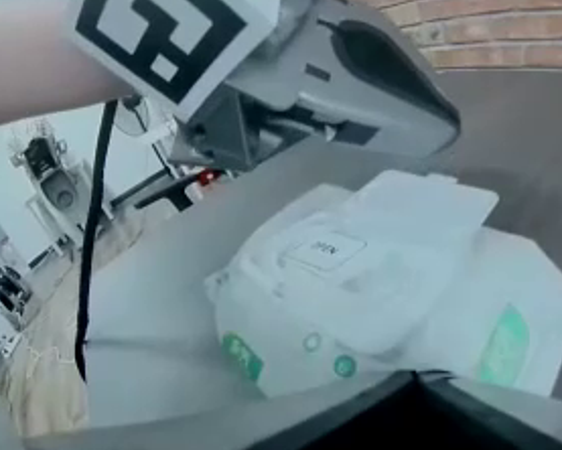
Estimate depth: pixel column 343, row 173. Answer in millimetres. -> 352 mm
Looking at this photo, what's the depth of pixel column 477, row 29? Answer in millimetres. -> 504 mm
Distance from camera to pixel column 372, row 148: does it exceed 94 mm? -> Yes
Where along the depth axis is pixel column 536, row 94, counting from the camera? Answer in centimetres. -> 33.0 cm
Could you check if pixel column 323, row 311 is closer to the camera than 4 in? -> No
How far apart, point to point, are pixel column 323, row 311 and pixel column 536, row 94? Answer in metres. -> 0.476 m
